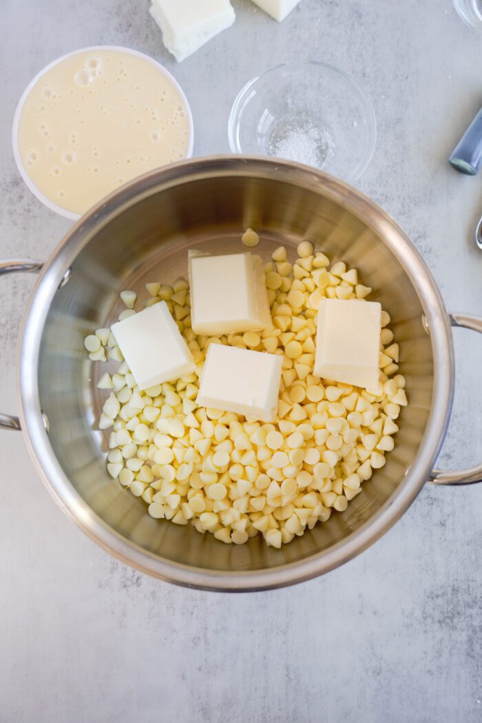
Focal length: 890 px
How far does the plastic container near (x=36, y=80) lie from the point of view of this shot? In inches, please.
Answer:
20.8 inches from the camera.
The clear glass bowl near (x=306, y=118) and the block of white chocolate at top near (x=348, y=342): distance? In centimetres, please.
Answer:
~16.5 centimetres
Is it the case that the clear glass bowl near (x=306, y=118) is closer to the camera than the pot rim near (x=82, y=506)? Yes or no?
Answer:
no
